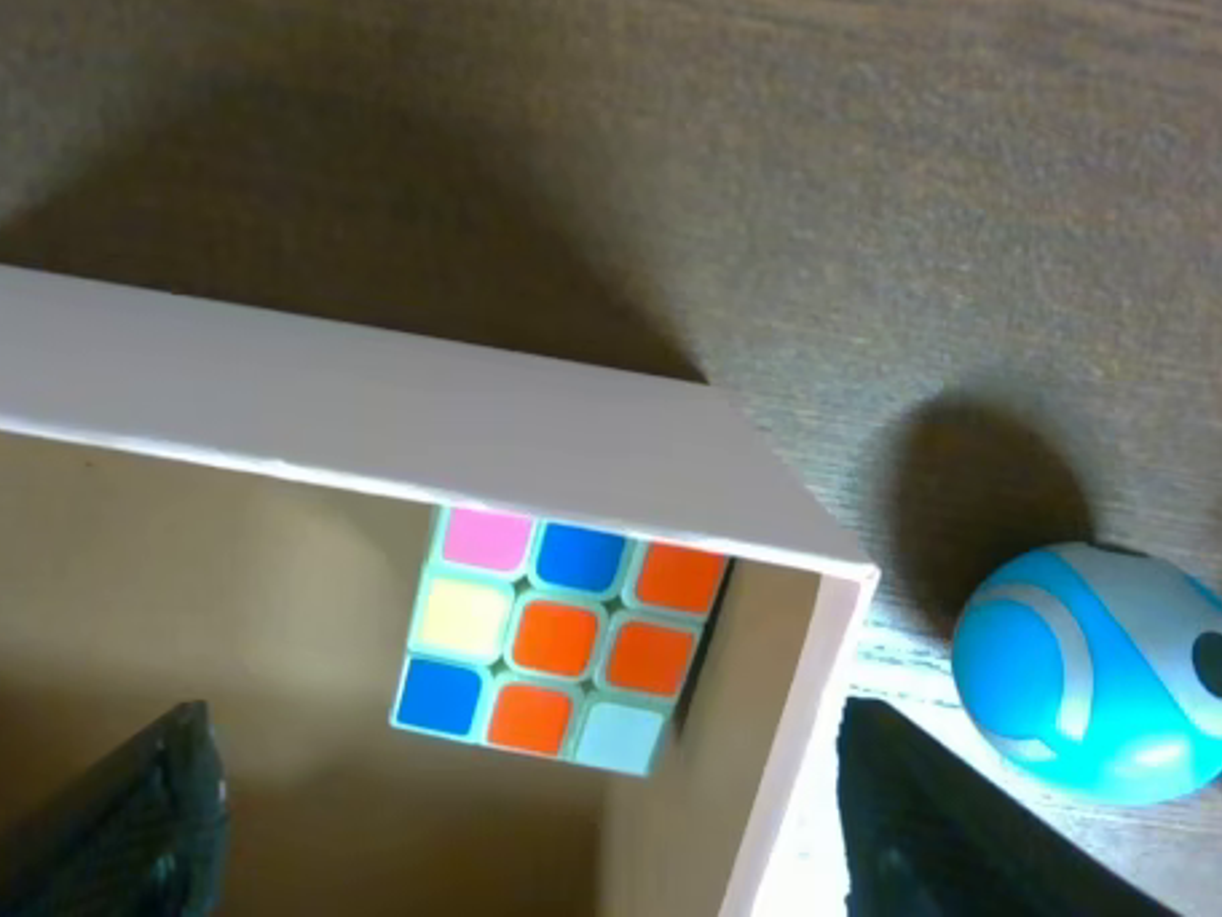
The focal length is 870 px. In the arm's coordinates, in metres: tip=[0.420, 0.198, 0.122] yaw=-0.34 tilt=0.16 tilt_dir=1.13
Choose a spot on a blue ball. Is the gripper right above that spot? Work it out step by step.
Blue ball: pixel (1108, 663)
Where the gripper would land: (502, 517)
Error right in the image ≈ 0.128 m
Error up in the image ≈ -0.036 m
Image right, in the arm's axes = (cos(yaw), sin(yaw)) = (cos(-0.34), sin(-0.34)) = (0.943, -0.333)
Image up, in the arm's axes = (-sin(yaw), cos(yaw)) = (0.333, 0.943)
Move = error right × image right + error up × image up = 0.128 × (0.943, -0.333) + (-0.036) × (0.333, 0.943) = (0.109, -0.077) m
Target = tip + move = (0.420, 0.198) + (0.109, -0.077) = (0.529, 0.121) m
Length of the move = √(0.109² + (-0.077)²) = 0.133 m
Lined up (within 0.02 m)? 0.133 ≥ 0.02, so no
